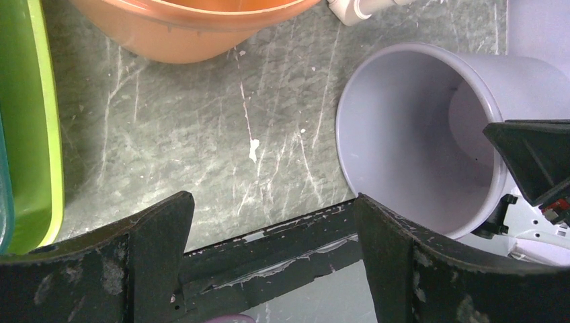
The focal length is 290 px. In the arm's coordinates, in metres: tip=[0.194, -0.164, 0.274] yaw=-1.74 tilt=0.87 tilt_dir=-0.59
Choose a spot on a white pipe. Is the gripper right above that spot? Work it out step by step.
White pipe: pixel (351, 13)
Going straight down, the gripper lands at: (194, 155)
Error right in the picture ~ 0.213 m
Error up in the picture ~ 0.201 m
Picture right, in the arm's axes = (cos(yaw), sin(yaw)) = (cos(-1.74), sin(-1.74)) = (-0.168, -0.986)
Picture up, in the arm's axes = (-sin(yaw), cos(yaw)) = (0.986, -0.168)
Move = error right * picture right + error up * picture up = 0.213 * (-0.168, -0.986) + 0.201 * (0.986, -0.168) = (0.162, -0.244) m
Target = tip + move = (0.194, -0.164) + (0.162, -0.244) = (0.356, -0.408) m
Length of the move = sqrt(0.162**2 + (-0.244)**2) = 0.293 m
Lined up (within 0.02 m)? 0.293 >= 0.02, so no
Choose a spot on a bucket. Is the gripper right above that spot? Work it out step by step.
Bucket: pixel (426, 94)
Going straight down, the gripper lands at: (194, 155)
Error right in the picture ~ 0.345 m
Error up in the picture ~ 0.092 m
Picture right, in the arm's axes = (cos(yaw), sin(yaw)) = (cos(-1.74), sin(-1.74)) = (-0.168, -0.986)
Picture up, in the arm's axes = (-sin(yaw), cos(yaw)) = (0.986, -0.168)
Move = error right * picture right + error up * picture up = 0.345 * (-0.168, -0.986) + 0.092 * (0.986, -0.168) = (0.033, -0.356) m
Target = tip + move = (0.194, -0.164) + (0.033, -0.356) = (0.227, -0.520) m
Length of the move = sqrt(0.033**2 + (-0.356)**2) = 0.358 m
Lined up (within 0.02 m)? 0.358 >= 0.02, so no
